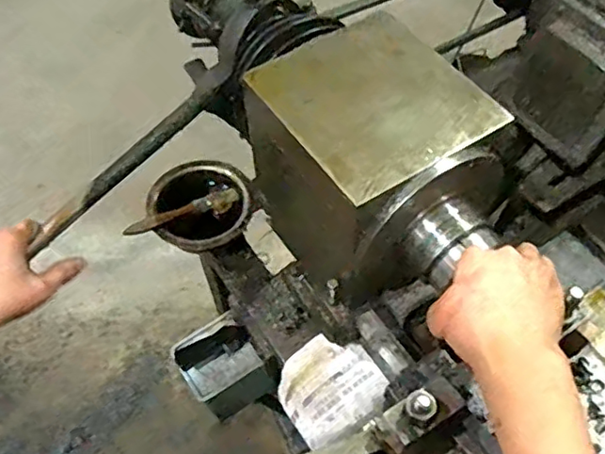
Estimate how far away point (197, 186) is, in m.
0.745
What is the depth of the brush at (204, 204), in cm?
73.7
